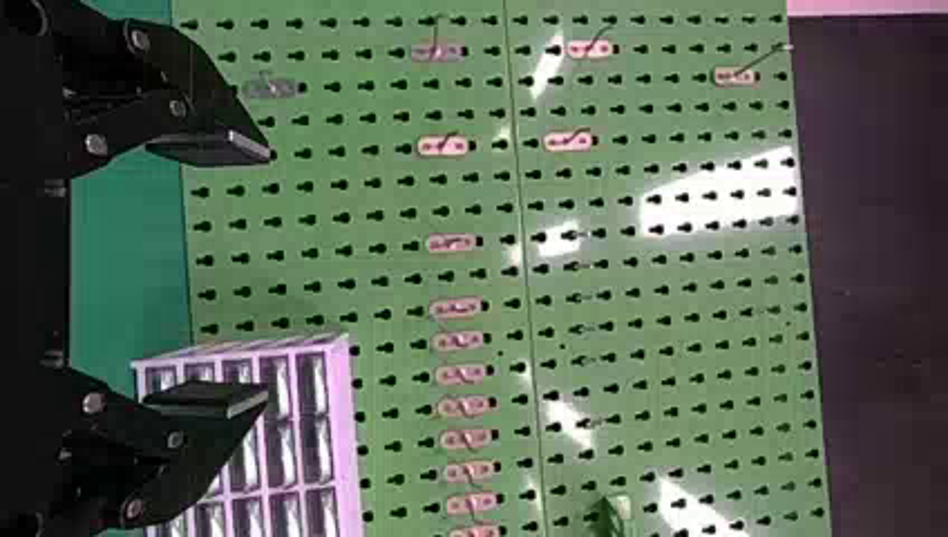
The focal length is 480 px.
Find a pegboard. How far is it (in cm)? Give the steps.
Position in the image: (633, 271)
Opposite edges: (191, 268), (808, 268)
Span in the image = 808 - 191 = 617 px
Real span ≈ 98.8 cm
Depth = focal length × real span / span in the image = 480 × 98.8 / 617 = 76.9 cm
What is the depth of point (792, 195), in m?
0.827
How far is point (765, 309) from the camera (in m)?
0.811
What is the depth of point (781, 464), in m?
0.804
